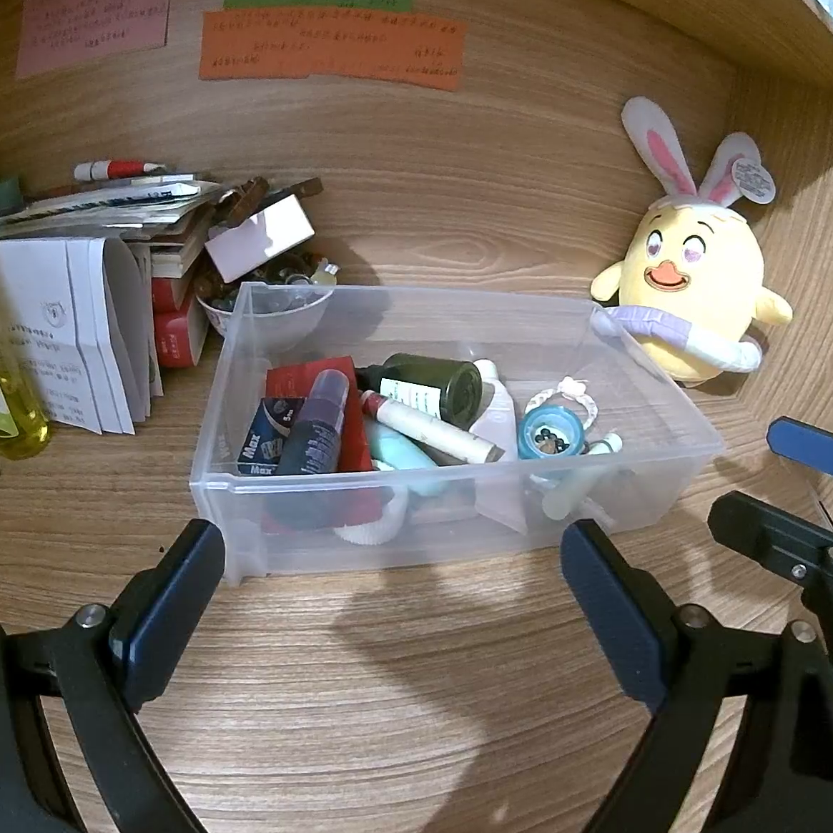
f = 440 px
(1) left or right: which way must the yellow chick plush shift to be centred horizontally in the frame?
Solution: left
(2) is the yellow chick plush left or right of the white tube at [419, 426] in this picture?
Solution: right
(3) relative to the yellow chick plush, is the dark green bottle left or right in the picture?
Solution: left
